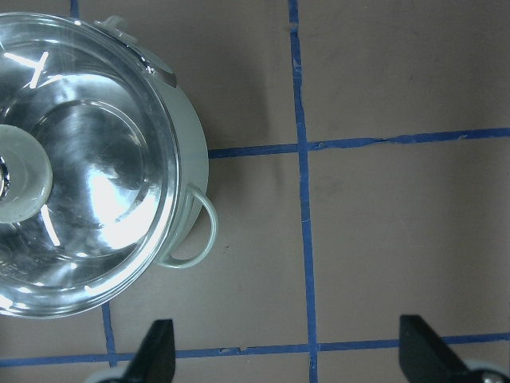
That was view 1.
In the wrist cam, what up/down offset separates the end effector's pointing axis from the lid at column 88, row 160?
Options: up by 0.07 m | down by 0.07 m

up by 0.07 m

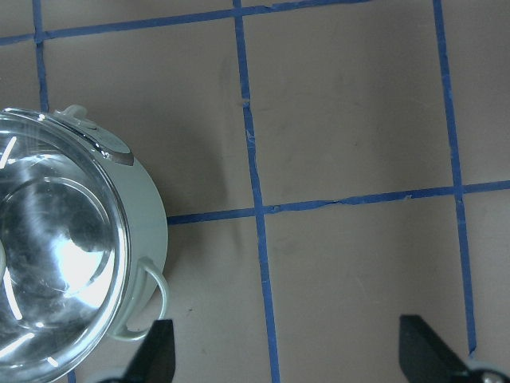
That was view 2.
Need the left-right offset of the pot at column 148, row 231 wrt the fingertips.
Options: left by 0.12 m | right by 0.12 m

left by 0.12 m

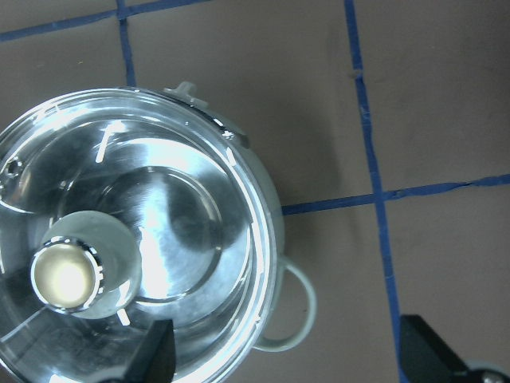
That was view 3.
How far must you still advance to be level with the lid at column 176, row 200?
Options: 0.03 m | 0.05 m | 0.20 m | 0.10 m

0.20 m

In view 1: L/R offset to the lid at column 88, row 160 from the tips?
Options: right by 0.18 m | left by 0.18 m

left by 0.18 m

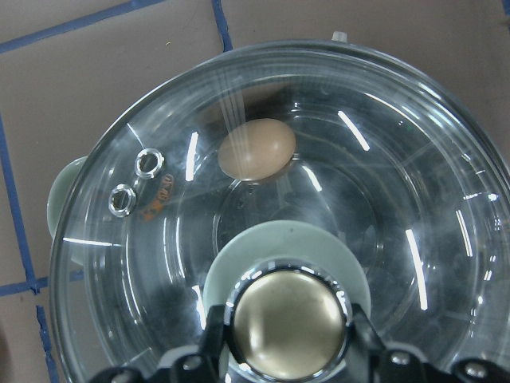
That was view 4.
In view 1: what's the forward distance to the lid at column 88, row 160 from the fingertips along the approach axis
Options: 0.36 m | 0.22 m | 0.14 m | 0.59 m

0.22 m

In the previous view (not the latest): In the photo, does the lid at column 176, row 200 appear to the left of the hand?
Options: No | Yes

Yes

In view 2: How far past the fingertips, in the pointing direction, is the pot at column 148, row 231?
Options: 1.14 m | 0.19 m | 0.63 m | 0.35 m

0.19 m

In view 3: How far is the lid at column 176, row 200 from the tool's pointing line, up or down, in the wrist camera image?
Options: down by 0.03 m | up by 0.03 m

up by 0.03 m

